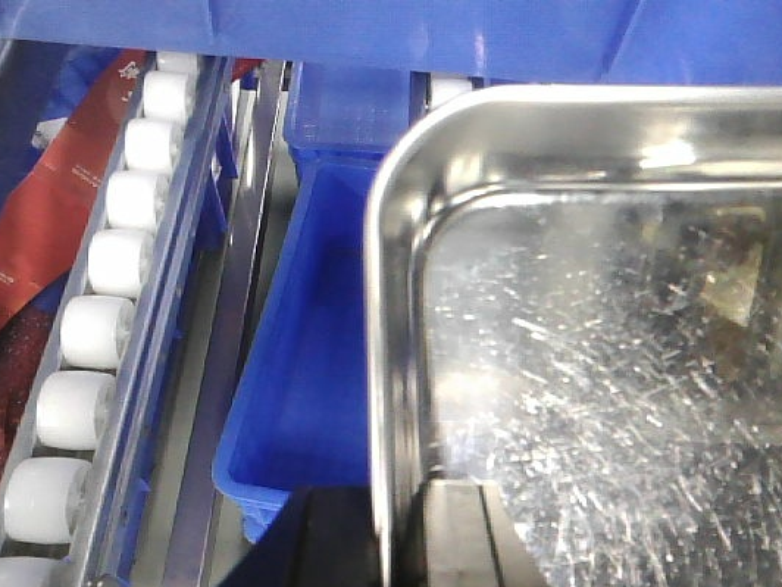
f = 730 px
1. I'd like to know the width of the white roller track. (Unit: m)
around 0.027 m
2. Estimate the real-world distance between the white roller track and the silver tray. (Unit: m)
around 0.220 m
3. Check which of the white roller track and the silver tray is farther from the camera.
the white roller track
